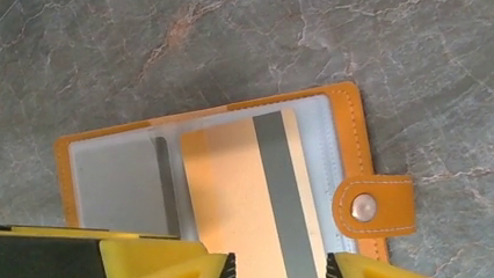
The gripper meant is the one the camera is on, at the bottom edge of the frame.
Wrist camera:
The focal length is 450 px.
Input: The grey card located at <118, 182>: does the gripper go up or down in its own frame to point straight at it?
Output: down
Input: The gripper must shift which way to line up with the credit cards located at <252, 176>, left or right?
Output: left
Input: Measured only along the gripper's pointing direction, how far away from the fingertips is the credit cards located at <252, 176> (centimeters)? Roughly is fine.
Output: 9
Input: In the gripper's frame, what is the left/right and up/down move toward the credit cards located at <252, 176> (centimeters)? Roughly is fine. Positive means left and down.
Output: 1, 4
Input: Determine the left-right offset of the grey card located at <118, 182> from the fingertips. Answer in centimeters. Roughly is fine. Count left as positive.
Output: 8
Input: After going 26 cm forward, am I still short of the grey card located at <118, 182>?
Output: no
